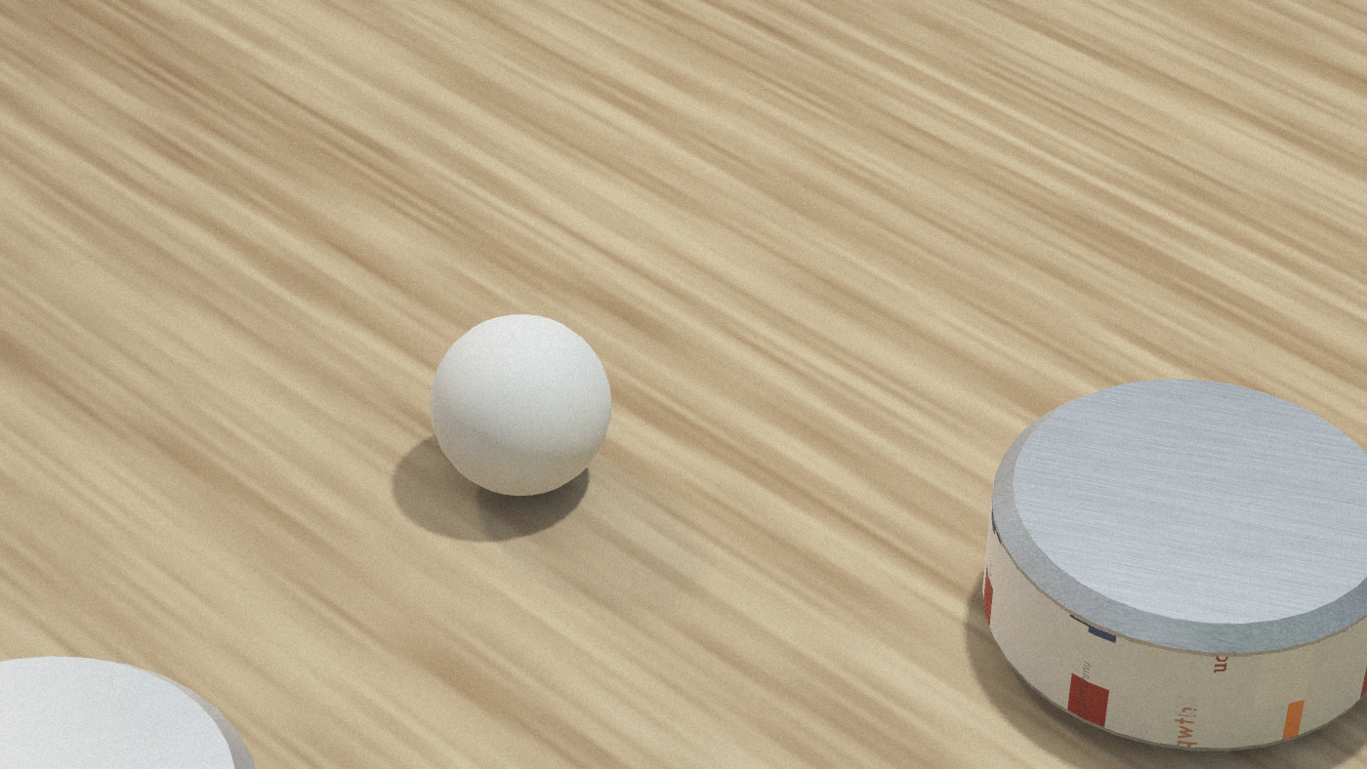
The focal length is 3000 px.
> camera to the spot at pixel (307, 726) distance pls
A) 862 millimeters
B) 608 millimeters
B
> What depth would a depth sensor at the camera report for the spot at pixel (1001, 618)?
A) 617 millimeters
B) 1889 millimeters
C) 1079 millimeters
A
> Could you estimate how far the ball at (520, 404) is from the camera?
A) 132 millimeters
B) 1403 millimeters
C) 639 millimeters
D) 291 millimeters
C
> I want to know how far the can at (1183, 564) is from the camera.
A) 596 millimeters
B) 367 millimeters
A
